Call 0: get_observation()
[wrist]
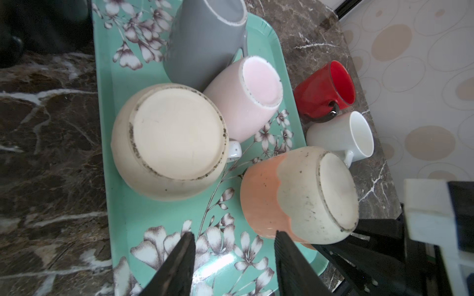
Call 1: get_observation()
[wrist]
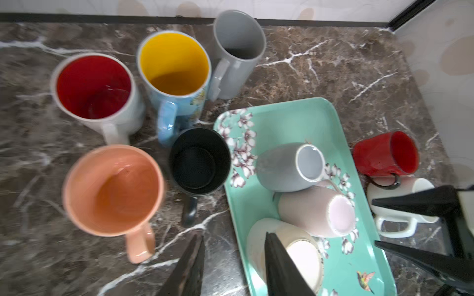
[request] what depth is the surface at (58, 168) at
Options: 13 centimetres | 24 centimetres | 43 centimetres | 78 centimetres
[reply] 24 centimetres
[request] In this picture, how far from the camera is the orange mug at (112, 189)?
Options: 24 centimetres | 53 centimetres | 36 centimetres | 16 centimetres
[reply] 24 centimetres
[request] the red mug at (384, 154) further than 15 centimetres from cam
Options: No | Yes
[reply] Yes
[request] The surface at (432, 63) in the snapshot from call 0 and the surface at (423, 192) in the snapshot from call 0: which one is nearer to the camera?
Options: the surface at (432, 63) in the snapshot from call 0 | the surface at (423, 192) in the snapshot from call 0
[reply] the surface at (423, 192) in the snapshot from call 0
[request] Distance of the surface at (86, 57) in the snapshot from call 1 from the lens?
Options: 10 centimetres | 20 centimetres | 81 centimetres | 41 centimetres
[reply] 20 centimetres
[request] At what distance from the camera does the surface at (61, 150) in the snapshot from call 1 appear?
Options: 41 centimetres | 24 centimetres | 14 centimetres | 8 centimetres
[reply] 24 centimetres
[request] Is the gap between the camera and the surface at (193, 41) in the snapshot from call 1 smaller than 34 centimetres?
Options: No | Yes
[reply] Yes
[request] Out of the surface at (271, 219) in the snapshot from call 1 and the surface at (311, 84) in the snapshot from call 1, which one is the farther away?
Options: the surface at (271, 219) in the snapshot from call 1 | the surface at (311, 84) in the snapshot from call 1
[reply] the surface at (311, 84) in the snapshot from call 1
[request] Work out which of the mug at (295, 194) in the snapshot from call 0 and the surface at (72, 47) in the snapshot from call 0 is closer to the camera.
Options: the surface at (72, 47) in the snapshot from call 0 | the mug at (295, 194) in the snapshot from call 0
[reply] the mug at (295, 194) in the snapshot from call 0
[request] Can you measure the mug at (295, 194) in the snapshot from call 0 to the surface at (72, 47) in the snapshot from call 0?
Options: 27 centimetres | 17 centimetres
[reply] 27 centimetres
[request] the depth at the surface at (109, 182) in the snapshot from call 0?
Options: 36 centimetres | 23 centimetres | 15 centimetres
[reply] 15 centimetres
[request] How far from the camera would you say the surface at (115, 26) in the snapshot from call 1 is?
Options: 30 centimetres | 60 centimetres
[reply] 30 centimetres
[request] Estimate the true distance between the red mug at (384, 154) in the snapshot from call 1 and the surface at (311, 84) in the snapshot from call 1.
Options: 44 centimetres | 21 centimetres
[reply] 21 centimetres
